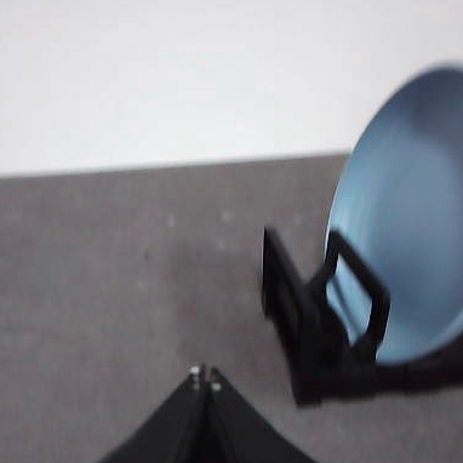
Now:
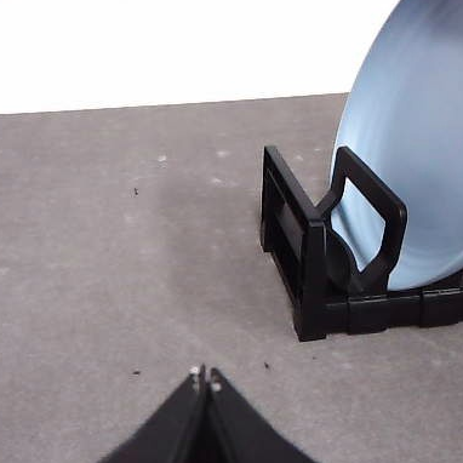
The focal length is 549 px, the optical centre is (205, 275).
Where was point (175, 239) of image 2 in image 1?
[184, 305]
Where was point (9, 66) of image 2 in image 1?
[28, 132]
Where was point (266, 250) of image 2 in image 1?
[267, 317]
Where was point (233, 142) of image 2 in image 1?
[236, 205]
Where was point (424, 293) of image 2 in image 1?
[409, 365]
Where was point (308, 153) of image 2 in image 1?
[306, 217]
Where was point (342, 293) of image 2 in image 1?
[335, 364]
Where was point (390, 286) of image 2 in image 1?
[378, 361]
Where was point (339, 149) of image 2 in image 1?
[331, 232]
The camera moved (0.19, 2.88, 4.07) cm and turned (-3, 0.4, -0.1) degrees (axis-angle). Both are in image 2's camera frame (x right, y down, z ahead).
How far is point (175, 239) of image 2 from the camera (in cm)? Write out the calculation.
Same point in image 1: (184, 305)
Lens distortion: small
Without the rotation = (184, 305) rotated by (3, -0.4, 0.1) degrees = (180, 276)
Shift in y = 276 - 239 = 37 px
Pixels from centre = 276 - 275 = 1 px
Depth = (focal length * move down - pixels from centre * move ahead) / shift = (549 * 2.88 - 1 * 4.07) / 37 = (1581.12 - 4.07) / 37 = 1577.05 / 37 = 42.6 cm
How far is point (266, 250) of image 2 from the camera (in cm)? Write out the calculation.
Same point in image 1: (267, 317)
Lens distortion: small
Without the rotation = (267, 317) rotated by (3, -0.4, 0.1) degrees = (263, 288)
Shift in y = 288 - 250 = 38 px
Pixels from centre = 288 - 275 = 13 px
Depth = (focal length * move down - pixels from centre * move ahead) / shift = (549 * 2.88 - 13 * 4.07) / 38 = (1581.12 - 52.91) / 38 = 1528.21 / 38 = 40.2 cm
